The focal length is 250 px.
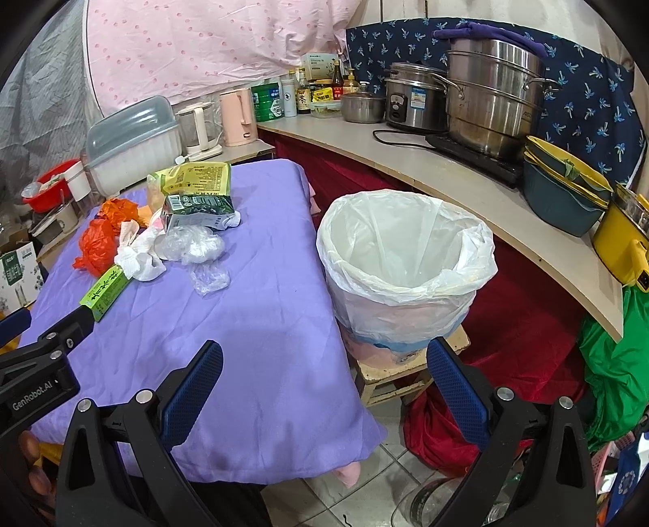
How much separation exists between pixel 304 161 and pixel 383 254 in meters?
0.582

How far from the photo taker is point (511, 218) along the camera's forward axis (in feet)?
1.173

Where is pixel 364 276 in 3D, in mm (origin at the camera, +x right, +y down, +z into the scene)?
(42, 4, 276)

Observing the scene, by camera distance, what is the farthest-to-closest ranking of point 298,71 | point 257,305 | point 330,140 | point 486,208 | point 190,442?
1. point 298,71
2. point 330,140
3. point 486,208
4. point 257,305
5. point 190,442

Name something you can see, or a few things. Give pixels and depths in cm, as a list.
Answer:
- curved counter [466,182]: 45.1 cm
- white-lined bin [401,259]: 51.0 cm
- low stool [389,372]: 46.2 cm

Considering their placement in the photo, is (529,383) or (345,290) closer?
(345,290)

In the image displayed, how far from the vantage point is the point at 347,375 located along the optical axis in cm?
23.7

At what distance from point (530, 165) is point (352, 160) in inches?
17.84

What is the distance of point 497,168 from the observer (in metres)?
0.446

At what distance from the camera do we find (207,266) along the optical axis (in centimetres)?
32.7

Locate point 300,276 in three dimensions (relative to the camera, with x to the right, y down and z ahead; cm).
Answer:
(-3.4, 0.5, 32.8)

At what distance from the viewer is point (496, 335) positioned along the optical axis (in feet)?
1.648

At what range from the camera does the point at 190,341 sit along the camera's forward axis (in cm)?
25.1

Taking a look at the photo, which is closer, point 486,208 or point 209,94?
point 486,208

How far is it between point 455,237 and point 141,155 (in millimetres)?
982

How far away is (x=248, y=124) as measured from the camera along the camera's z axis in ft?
2.803

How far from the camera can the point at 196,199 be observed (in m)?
0.340

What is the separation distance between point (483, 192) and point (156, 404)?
0.561 m
